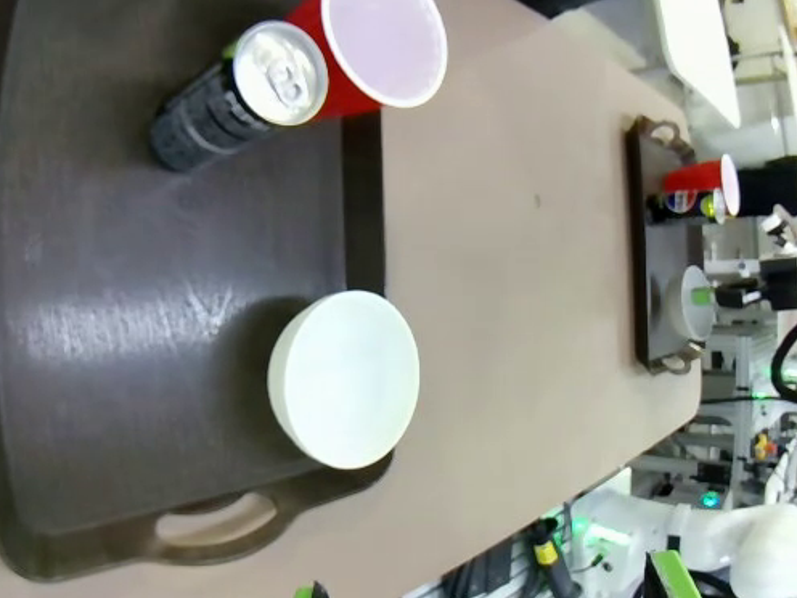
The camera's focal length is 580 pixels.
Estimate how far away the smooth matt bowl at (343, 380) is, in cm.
36.1
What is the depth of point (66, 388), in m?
0.268
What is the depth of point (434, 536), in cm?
51.1
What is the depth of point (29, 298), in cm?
24.9
